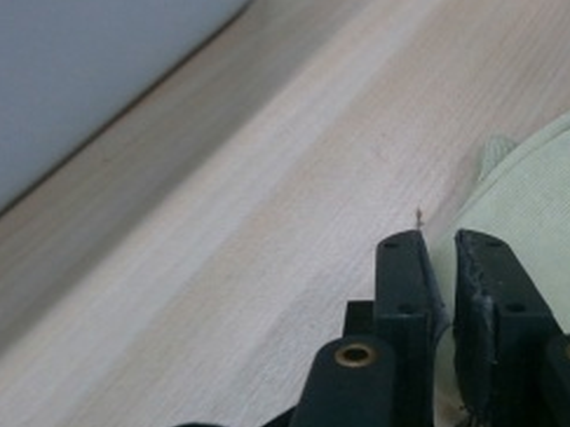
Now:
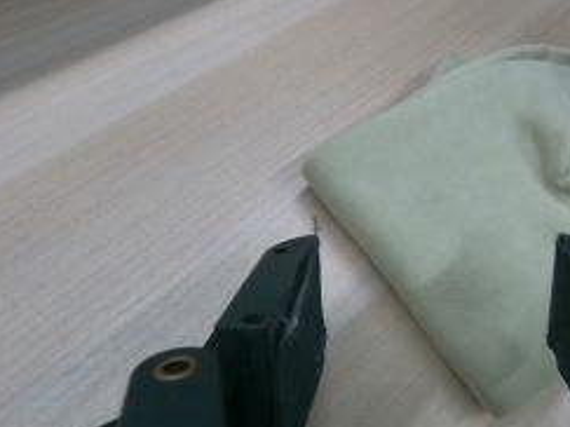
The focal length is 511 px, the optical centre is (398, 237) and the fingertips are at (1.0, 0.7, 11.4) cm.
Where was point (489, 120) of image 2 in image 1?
[561, 209]
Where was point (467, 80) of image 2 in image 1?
[525, 166]
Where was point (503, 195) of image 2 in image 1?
out of view
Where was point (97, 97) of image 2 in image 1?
[135, 288]
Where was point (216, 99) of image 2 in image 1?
[255, 254]
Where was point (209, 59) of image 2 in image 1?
[238, 209]
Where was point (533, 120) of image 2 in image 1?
out of view
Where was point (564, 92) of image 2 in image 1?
out of view
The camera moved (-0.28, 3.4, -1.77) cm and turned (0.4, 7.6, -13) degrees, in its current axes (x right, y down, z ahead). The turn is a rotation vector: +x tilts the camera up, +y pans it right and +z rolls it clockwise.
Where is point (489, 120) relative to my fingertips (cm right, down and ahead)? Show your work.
In image 1: (561, 209)
Lens distortion: small
Corrected for the turn = (561, 209) rotated by (-0.4, -7.6, 13) degrees = (491, 242)
Shift in y = 242 - 120 = 122 px
Pixels from centre = 242 - 237 = 5 px
Depth = (focal length · move down - pixels from centre · move ahead) / shift = (511 · 3.4 - 5 · (-1.77)) / 122 = (1737.4 - (-8.85)) / 122 = 1746.25 / 122 = 14.3 cm
Right of the camera = (x - centre x) · depth / focal length = (489 - 398) · 14.3 / 511 = 2.5 cm
Down from the camera = (y - centre y) · depth / focal length = (120 - 237) · 14.3 / 511 = -3.3 cm
From the fingertips = (right, down, depth) - fingertips = (2.5, -3.3, 14.3) - (1.0, 0.7, 11.4) = (1.5, -4.0, 2.9) cm
Between the fingers? no
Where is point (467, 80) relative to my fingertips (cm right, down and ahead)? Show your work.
In image 1: (525, 166)
Lens distortion: small
Corrected for the turn = (525, 166) rotated by (-0.4, -7.6, 13) degrees = (467, 193)
Shift in y = 193 - 80 = 113 px
Pixels from centre = 193 - 237 = -44 px
Depth = (focal length · move down - pixels from centre · move ahead) / shift = (511 · 3.4 - (-44) · (-1.77)) / 113 = (1737.4 - 77.88) / 113 = 1659.52 / 113 = 14.7 cm
Right of the camera = (x - centre x) · depth / focal length = (467 - 398) · 14.7 / 511 = 2.0 cm
Down from the camera = (y - centre y) · depth / focal length = (80 - 237) · 14.7 / 511 = -4.5 cm
From the fingertips = (right, down, depth) - fingertips = (2.0, -4.5, 14.7) - (1.0, 0.7, 11.4) = (1.0, -5.2, 3.3) cm
Between the fingers? no
